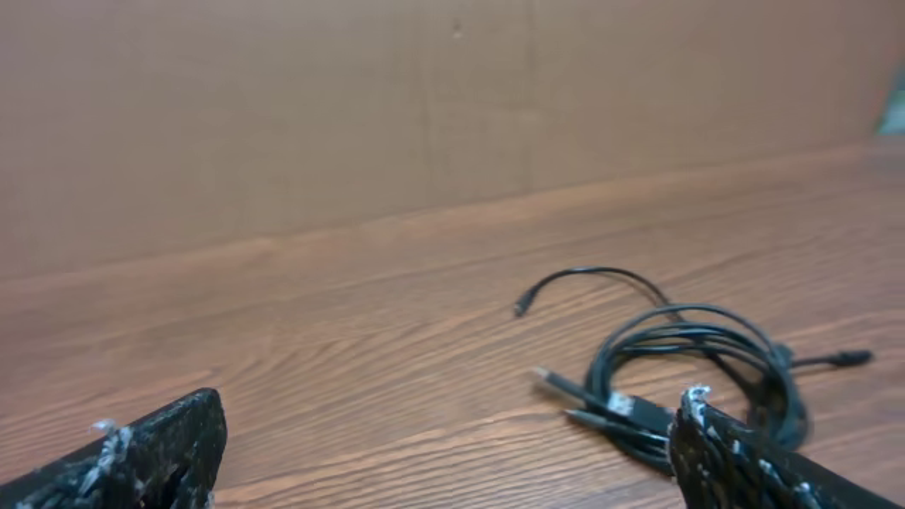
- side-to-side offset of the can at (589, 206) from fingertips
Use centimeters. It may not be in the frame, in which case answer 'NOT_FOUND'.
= NOT_FOUND
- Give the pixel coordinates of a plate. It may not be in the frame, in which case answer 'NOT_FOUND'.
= NOT_FOUND
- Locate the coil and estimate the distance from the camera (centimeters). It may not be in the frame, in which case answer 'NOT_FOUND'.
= (702, 371), 34.1 centimetres
